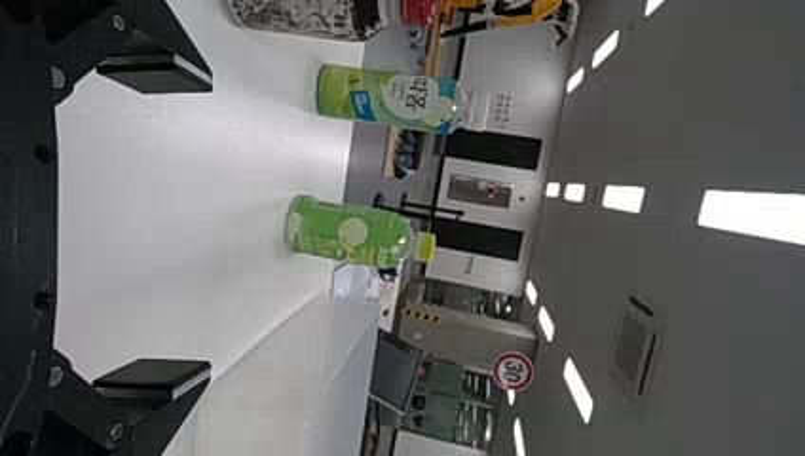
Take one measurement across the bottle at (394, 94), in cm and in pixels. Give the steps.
True span ≈ 4.9 cm
Edge pixels: (391, 124), (397, 75)
Span in pixels = √((397 − 391)² + (124 − 75)²) = 49 px
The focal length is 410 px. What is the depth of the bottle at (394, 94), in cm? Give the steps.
Distance from the camera = focal length × true span / span in pixels = 410 × 4.9 / 49 = 41.0 cm
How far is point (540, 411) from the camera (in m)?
6.48
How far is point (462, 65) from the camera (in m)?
9.26
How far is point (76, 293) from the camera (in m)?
0.20
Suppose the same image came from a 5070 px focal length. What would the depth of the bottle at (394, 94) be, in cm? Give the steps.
Distance from the camera = focal length × true span / span in pixels = 5070 × 4.9 / 49 = 507.0 cm
